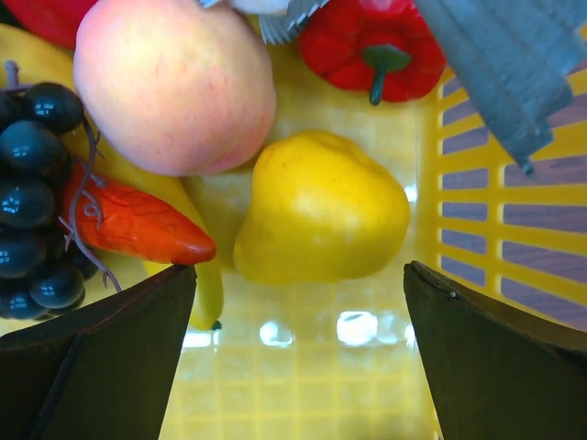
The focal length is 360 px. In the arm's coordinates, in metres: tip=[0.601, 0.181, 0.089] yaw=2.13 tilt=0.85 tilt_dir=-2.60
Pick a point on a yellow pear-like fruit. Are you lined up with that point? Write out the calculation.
Yellow pear-like fruit: at (321, 211)
Going straight down, the gripper lands at: (297, 266)
Offset right in the picture ≈ 0.010 m
Offset up in the picture ≈ 0.023 m
Picture right, in the arm's axes = (cos(yaw), sin(yaw)) = (cos(2.13), sin(2.13)) = (-0.531, 0.848)
Picture up, in the arm's axes = (-sin(yaw), cos(yaw)) = (-0.848, -0.531)
Move = offset right × picture right + offset up × picture up = 0.010 × (-0.531, 0.848) + 0.023 × (-0.848, -0.531) = (-0.025, -0.004) m
New position = tip + move = (0.601, 0.181) + (-0.025, -0.004) = (0.576, 0.177) m
Distance to move = √((-0.025)² + (-0.004)²) = 0.025 m
Lined up (within 0.02 m)? 0.025 ≥ 0.02, so no
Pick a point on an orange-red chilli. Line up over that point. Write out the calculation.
Orange-red chilli: at (133, 225)
Going straight down, the gripper lands at: (297, 266)
Offset right in the picture ≈ -0.061 m
Offset up in the picture ≈ 0.018 m
Picture right, in the arm's axes = (cos(yaw), sin(yaw)) = (cos(2.13), sin(2.13)) = (-0.531, 0.848)
Picture up, in the arm's axes = (-sin(yaw), cos(yaw)) = (-0.848, -0.531)
Move = offset right × picture right + offset up × picture up = -0.061 × (-0.531, 0.848) + 0.018 × (-0.848, -0.531) = (0.017, -0.061) m
New position = tip + move = (0.601, 0.181) + (0.017, -0.061) = (0.618, 0.120) m
Distance to move = √(0.017² + (-0.061)²) = 0.063 m
Lined up before the move (within 0.02 m)? 0.063 ≥ 0.02, so no
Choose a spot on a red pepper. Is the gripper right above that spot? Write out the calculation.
Red pepper: at (371, 41)
Going straight down, the gripper lands at: (297, 266)
Offset right in the picture ≈ 0.031 m
Offset up in the picture ≈ 0.095 m
Picture right, in the arm's axes = (cos(yaw), sin(yaw)) = (cos(2.13), sin(2.13)) = (-0.531, 0.848)
Picture up, in the arm's axes = (-sin(yaw), cos(yaw)) = (-0.848, -0.531)
Move = offset right × picture right + offset up × picture up = 0.031 × (-0.531, 0.848) + 0.095 × (-0.848, -0.531) = (-0.097, -0.024) m
New position = tip + move = (0.601, 0.181) + (-0.097, -0.024) = (0.504, 0.157) m
Distance to move = √((-0.097)² + (-0.024)²) = 0.100 m
Lined up (within 0.02 m)? 0.100 ≥ 0.02, so no
